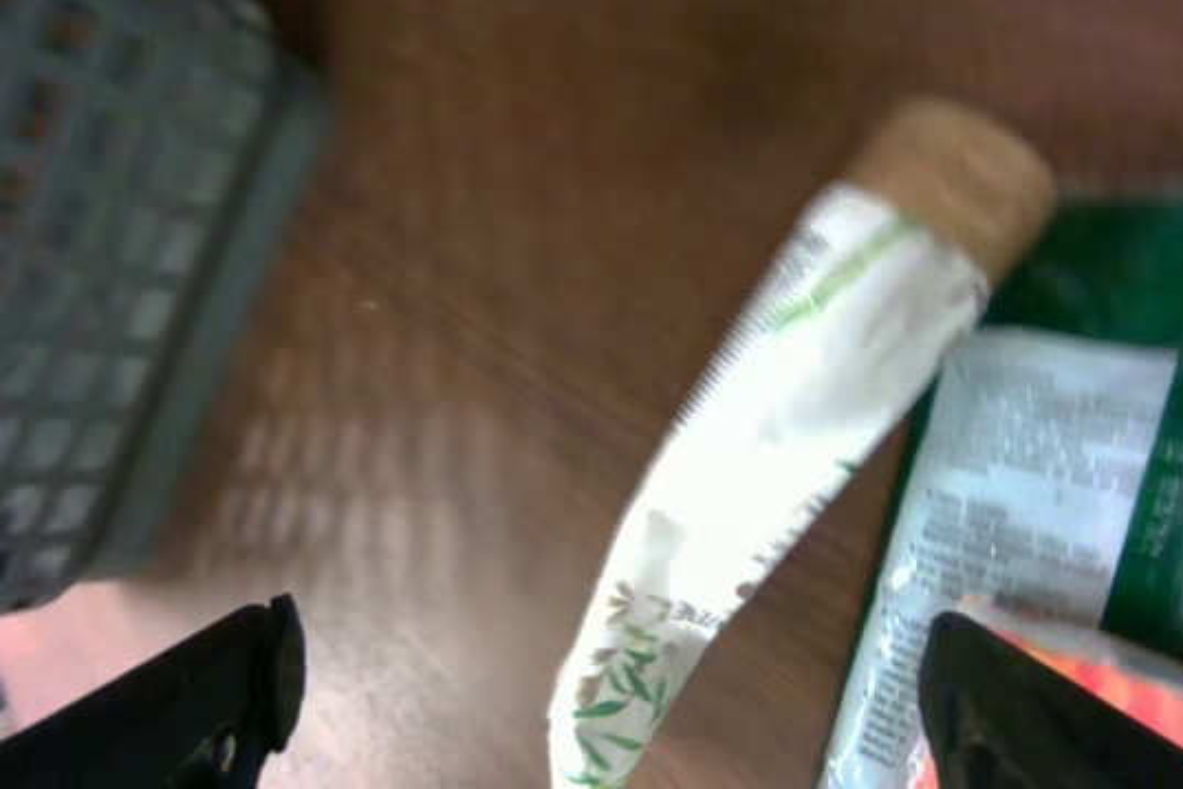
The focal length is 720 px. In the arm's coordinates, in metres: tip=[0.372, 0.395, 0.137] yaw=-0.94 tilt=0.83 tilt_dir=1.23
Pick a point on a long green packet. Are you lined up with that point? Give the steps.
Long green packet: at (1100, 490)
Spot straight below the gripper: (843, 600)
Offset right in the picture ≈ 0.065 m
Offset up in the picture ≈ 0.028 m
Picture right, in the arm's axes = (cos(yaw), sin(yaw)) = (cos(-0.94), sin(-0.94)) = (0.590, -0.808)
Picture up, in the arm's axes = (-sin(yaw), cos(yaw)) = (0.808, 0.590)
Move = offset right × picture right + offset up × picture up = 0.065 × (0.590, -0.808) + 0.028 × (0.808, 0.590) = (0.061, -0.036) m
Goal = tip + move = (0.372, 0.395) + (0.061, -0.036) = (0.433, 0.359) m
Distance to move = √(0.061² + (-0.036)²) = 0.071 m
Lined up (within 0.02 m)? 0.071 ≥ 0.02, so no
